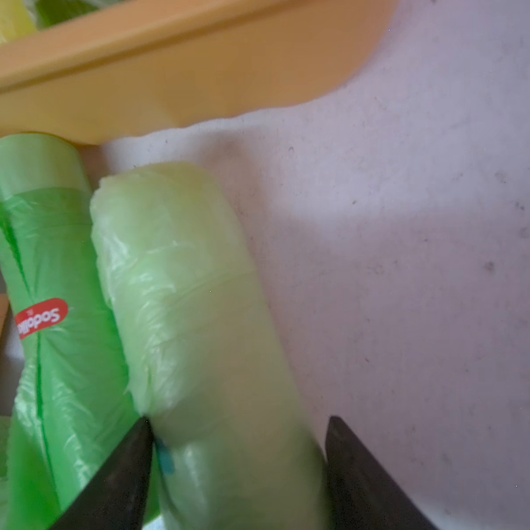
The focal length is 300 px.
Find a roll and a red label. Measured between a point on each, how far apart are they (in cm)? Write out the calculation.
Roll: pixel (214, 392), depth ≈ 8.6 cm
Red label: pixel (43, 315), depth ≈ 11.0 cm
Difference in the image plane ≈ 6.7 cm
Depth difference = 11.0 - 8.6 = 2.4 cm
Total distance = sqrt(difference in the image plane^2 + depth difference^2) = sqrt(6.7^2 + 2.4^2) = 7.1 cm
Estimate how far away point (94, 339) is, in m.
0.110
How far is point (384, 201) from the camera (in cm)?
11.8
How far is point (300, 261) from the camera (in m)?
0.125
